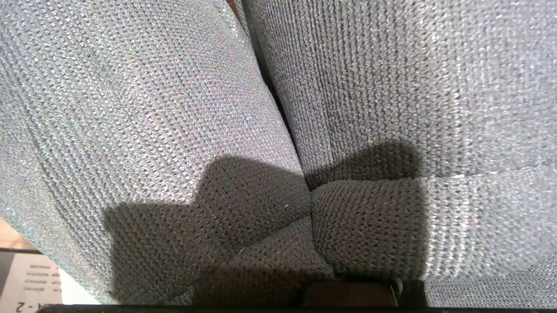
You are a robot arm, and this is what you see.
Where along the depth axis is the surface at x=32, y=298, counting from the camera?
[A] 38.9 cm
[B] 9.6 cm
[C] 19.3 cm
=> A
